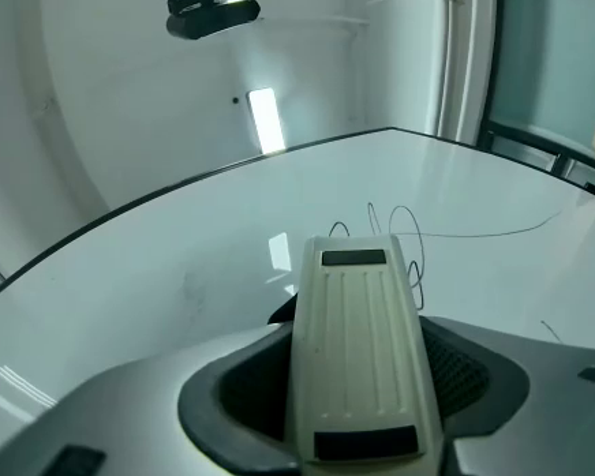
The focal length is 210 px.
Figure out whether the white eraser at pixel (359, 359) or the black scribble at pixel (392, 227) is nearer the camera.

white eraser

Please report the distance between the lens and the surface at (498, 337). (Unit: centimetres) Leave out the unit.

5.3

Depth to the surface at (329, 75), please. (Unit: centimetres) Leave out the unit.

183.0

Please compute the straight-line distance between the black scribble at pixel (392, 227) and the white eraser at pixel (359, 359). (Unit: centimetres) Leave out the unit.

13.0

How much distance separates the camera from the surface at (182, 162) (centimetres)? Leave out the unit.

174.6

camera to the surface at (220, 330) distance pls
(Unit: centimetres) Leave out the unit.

12.6

